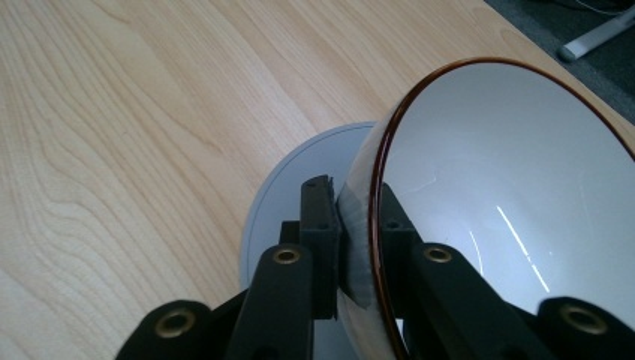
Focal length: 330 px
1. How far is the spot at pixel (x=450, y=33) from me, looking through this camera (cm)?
24.6 cm
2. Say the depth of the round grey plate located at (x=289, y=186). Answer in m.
0.173 m
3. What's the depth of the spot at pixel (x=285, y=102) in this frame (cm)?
20.0 cm
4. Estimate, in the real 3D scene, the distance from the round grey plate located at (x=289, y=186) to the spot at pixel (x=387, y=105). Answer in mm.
87 mm
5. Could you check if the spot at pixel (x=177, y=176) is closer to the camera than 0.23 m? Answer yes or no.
yes
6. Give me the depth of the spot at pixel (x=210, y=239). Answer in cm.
16.1 cm
